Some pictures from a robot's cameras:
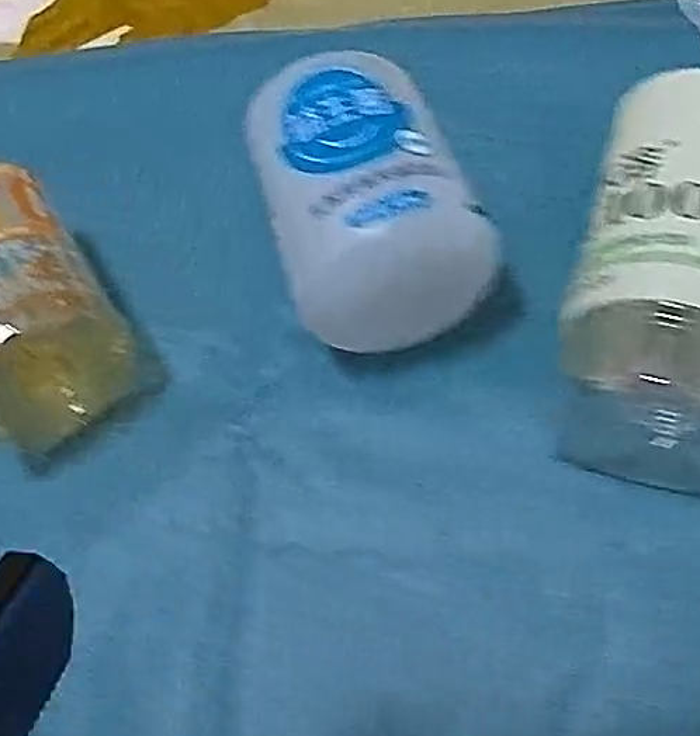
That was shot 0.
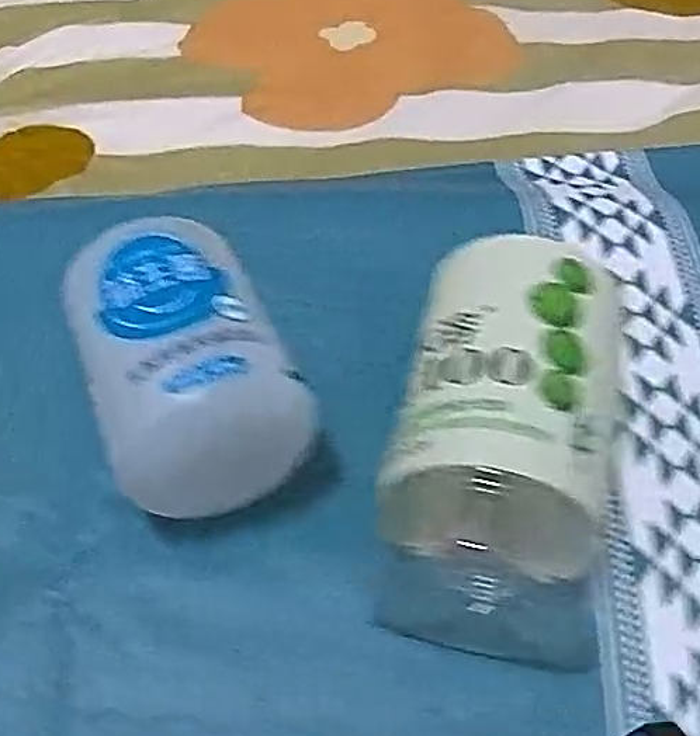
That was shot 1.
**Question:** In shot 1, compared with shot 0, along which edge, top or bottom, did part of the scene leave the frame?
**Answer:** bottom

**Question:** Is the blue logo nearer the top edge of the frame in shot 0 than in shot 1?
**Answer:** yes

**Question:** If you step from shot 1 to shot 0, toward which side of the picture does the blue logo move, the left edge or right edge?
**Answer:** right edge

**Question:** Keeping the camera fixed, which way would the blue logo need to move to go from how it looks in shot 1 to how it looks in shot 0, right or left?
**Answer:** right

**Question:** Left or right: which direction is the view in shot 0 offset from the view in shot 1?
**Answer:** left

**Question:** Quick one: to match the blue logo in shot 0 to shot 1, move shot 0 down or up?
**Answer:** down

